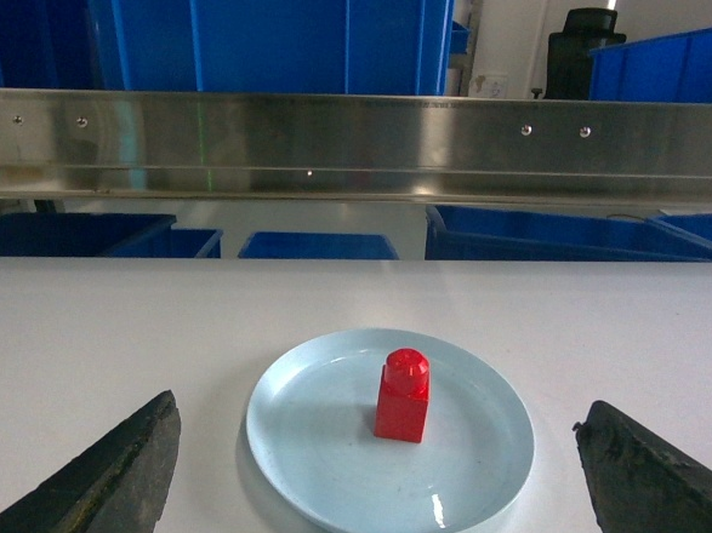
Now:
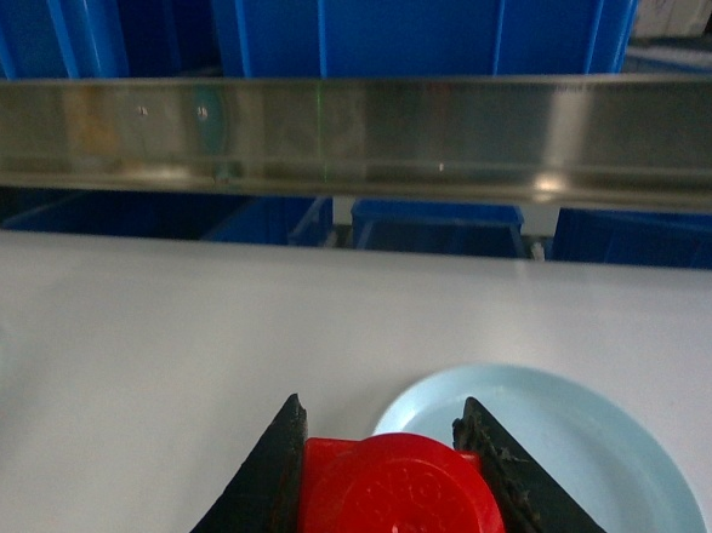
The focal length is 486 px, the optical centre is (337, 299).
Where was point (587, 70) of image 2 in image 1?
[418, 93]
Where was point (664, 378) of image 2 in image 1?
[501, 335]
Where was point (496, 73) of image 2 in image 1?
[347, 92]
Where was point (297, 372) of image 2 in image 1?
[185, 357]
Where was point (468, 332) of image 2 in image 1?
[343, 314]
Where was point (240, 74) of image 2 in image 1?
[121, 88]
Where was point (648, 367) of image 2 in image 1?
[489, 329]
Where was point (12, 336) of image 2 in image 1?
out of view
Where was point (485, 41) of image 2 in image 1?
[336, 66]
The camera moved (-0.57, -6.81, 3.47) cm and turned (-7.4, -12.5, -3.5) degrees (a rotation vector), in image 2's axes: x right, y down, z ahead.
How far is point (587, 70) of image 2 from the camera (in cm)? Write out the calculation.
In image 1: (418, 93)
Lens distortion: small
Without the rotation = (418, 93) rotated by (7.4, 12.5, 3.5) degrees = (560, 6)
Disparity in y = 6 - 70 = -64 px
Pixels from centre = 6 - 299 = -293 px
Depth = (focal length * move down - pixels from centre * move ahead) / disparity = (486 * (-6.81) - (-293) * 3.47) / (-64) = (-3309.66 - (-1016.71)) / (-64) = -2292.95 / (-64) = 35.8 cm
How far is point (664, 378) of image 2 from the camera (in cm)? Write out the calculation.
In image 1: (501, 335)
Lens distortion: small
Without the rotation = (501, 335) rotated by (7.4, 12.5, 3.5) degrees = (629, 287)
Disparity in y = 287 - 378 = -91 px
Pixels from centre = 287 - 299 = -12 px
Depth = (focal length * move down - pixels from centre * move ahead) / disparity = (486 * (-6.81) - (-12) * 3.47) / (-91) = (-3309.66 - (-41.64)) / (-91) = -3268.02 / (-91) = 35.9 cm
